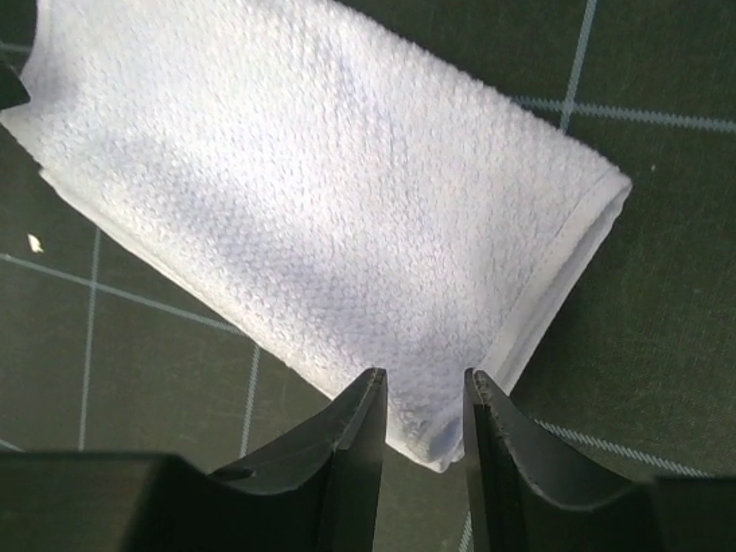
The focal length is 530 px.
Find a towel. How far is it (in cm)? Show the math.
Location: (347, 195)
Opposite edges: (208, 304), (379, 26)
Size in pixels = √((379 − 208)² + (304 − 26)²) = 326 px
Physical size ≈ 11.9 cm
Depth = focal length × physical size ÷ size in pixels = 530 × 11.9 ÷ 326 = 19.3 cm
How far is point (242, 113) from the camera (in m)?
0.201
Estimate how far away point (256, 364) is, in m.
0.232
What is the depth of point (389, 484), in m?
0.214
